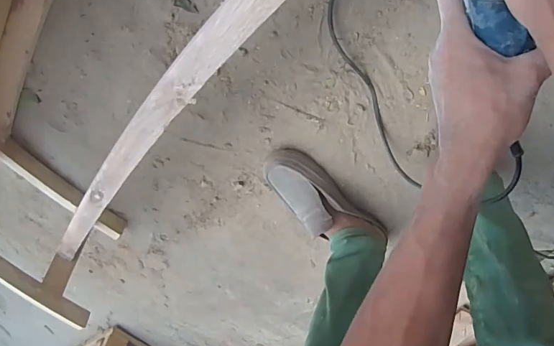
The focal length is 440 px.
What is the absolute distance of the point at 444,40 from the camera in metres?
0.281

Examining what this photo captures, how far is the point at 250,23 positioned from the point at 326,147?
1.157ft

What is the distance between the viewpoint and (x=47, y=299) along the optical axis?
0.851m

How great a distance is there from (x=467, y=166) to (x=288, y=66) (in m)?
0.422

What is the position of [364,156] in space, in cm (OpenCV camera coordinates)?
(14.5, -2.7, 72.4)

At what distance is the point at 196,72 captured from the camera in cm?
47.2

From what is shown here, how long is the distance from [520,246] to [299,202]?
38.8 cm

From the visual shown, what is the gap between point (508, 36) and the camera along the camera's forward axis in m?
0.257

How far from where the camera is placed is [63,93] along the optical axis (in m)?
0.791

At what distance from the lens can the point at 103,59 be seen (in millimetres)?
701

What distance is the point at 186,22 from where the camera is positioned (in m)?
0.631

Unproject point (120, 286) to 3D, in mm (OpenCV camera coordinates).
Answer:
(-522, 367, 1347)

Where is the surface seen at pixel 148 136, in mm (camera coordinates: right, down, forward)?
(-171, -44, 565)

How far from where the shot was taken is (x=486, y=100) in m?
0.261

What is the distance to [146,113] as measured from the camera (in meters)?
0.534

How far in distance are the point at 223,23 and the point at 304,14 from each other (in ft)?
0.634

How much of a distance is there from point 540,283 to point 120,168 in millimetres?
580

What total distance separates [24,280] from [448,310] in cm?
87.0
